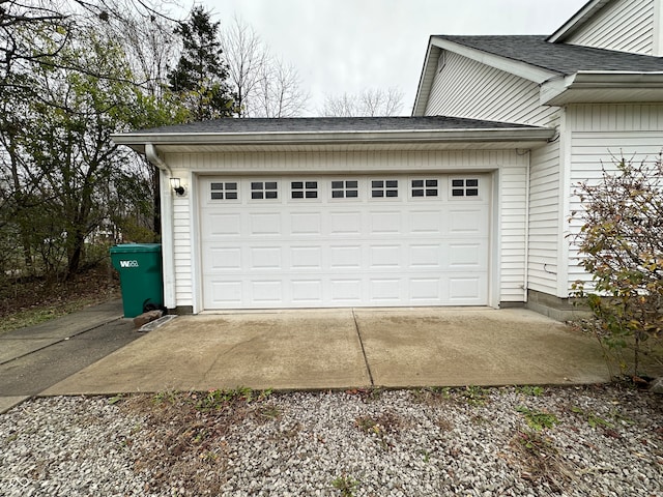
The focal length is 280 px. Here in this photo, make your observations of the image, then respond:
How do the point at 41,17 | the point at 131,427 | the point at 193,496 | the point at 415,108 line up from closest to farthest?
the point at 193,496, the point at 131,427, the point at 41,17, the point at 415,108

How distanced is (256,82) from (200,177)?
956 centimetres

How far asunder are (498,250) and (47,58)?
924cm

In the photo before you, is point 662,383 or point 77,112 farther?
point 77,112

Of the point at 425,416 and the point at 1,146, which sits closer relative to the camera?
the point at 425,416

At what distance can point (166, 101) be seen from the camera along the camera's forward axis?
7.66 m

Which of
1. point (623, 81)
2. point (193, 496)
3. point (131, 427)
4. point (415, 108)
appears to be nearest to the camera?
point (193, 496)

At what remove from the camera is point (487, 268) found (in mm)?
4516

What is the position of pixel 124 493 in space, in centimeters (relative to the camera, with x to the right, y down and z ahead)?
(-105, 125, 142)

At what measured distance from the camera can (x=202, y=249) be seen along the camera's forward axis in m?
4.48

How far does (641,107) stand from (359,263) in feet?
13.9

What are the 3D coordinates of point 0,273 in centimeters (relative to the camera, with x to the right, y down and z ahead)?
(-623, 48, 522)

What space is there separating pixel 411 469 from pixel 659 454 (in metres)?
1.47

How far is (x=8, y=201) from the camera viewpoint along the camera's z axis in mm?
5188

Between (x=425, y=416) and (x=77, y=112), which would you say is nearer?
(x=425, y=416)

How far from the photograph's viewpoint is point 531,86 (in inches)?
166

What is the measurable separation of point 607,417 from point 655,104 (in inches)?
164

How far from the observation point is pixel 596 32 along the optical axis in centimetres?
521

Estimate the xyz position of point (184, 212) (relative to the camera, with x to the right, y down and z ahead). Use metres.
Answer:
(-2.27, -0.55, 4.29)

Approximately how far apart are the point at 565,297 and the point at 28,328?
24.7ft

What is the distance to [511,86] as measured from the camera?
15.2ft

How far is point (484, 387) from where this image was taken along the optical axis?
7.42 feet

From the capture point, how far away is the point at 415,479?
1472 mm
